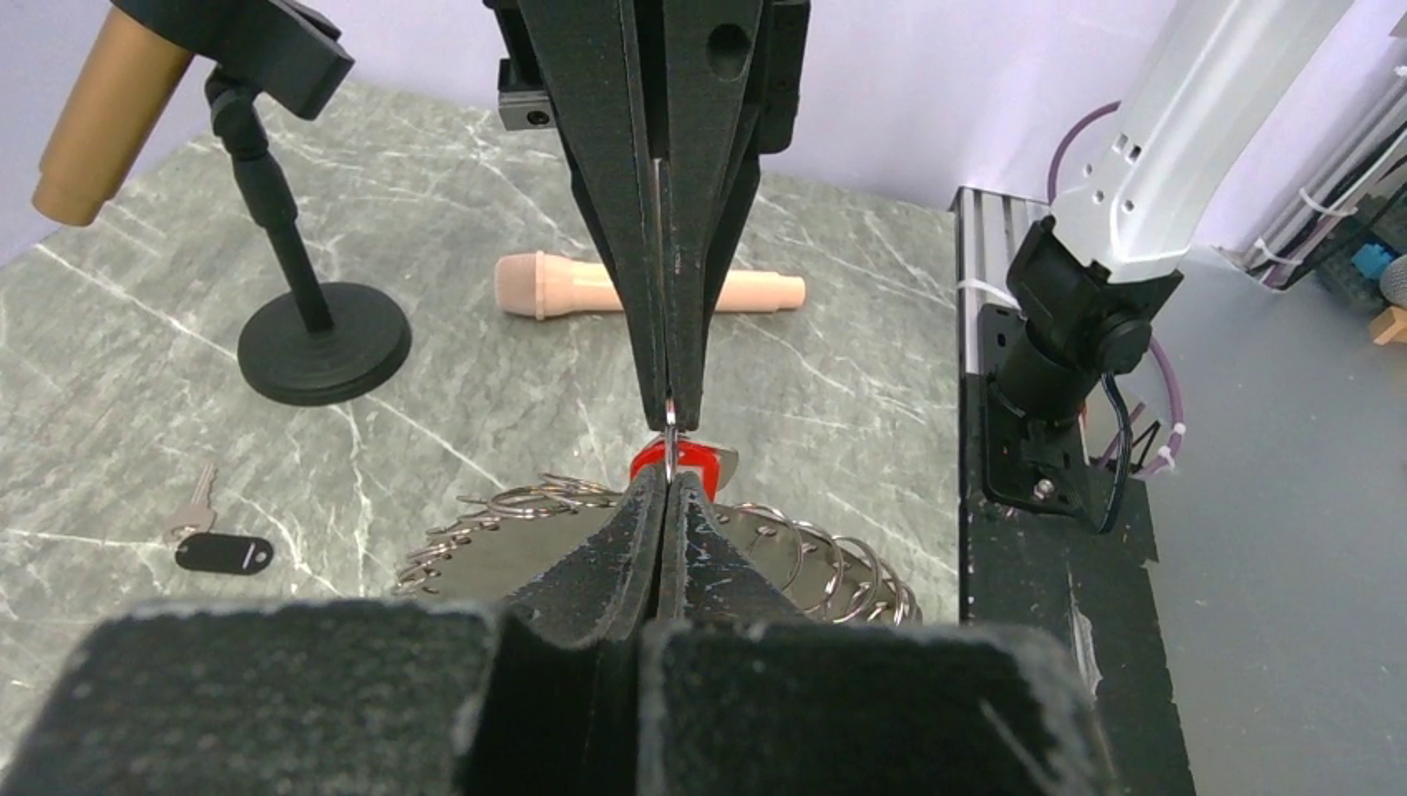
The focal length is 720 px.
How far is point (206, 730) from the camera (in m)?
0.030
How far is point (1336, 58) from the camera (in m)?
0.579
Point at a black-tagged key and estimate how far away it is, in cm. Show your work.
Position in the image: (221, 554)
Edge pixels: (178, 549), (271, 558)
Span in pixels = sqrt((271 - 178)^2 + (558 - 549)^2) = 93 px
Actual span ≈ 4.9 cm
Depth = focal length * actual span / span in pixels = 720 * 4.9 / 93 = 37.9 cm
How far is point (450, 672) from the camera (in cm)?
3.2
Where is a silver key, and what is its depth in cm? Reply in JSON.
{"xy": [193, 521], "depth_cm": 40.5}
